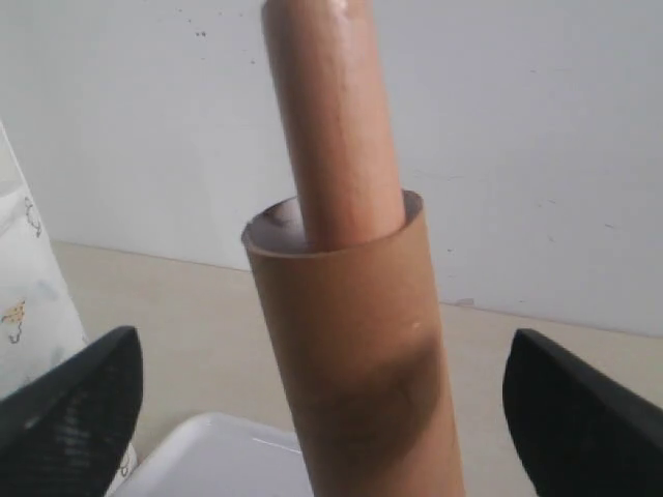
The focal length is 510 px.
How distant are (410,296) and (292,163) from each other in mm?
42

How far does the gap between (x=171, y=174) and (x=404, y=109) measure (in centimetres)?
39.0

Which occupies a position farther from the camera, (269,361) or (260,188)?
(260,188)

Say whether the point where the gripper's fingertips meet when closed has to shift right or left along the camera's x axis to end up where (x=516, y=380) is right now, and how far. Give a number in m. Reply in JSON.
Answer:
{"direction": "right", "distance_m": 0.042}

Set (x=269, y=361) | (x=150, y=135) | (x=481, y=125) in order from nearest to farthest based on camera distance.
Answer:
(x=481, y=125) < (x=269, y=361) < (x=150, y=135)

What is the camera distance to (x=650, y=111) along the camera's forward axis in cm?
39.5

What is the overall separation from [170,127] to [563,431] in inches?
26.91

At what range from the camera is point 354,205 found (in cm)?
11.3

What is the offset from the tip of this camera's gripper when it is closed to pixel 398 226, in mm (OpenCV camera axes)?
(17, -32, 0)

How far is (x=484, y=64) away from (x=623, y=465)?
419 mm

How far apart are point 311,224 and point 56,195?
97.0 centimetres

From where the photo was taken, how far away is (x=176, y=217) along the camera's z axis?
781 mm

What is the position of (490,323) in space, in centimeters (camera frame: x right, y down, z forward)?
(16.5, 9.9, 52.7)

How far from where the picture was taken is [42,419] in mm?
79

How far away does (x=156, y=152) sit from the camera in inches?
29.12

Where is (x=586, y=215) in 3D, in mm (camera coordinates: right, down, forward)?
(227, -10, 454)

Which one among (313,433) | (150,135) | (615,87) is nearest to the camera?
(313,433)

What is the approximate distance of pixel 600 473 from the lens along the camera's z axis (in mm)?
84

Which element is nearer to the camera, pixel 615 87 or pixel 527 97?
pixel 615 87

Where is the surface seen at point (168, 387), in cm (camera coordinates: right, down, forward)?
(-16.4, 16.3, 52.0)

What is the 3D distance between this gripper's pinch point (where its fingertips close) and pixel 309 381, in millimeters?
9

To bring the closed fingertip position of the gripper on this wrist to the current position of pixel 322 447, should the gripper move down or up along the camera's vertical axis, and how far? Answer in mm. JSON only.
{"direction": "down", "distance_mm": 26}

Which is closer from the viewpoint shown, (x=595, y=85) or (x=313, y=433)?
(x=313, y=433)

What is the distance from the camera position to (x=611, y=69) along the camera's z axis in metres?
0.40

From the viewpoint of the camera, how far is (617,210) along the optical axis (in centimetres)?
43.8

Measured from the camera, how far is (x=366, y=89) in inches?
4.26

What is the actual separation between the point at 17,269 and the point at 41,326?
0.04 metres
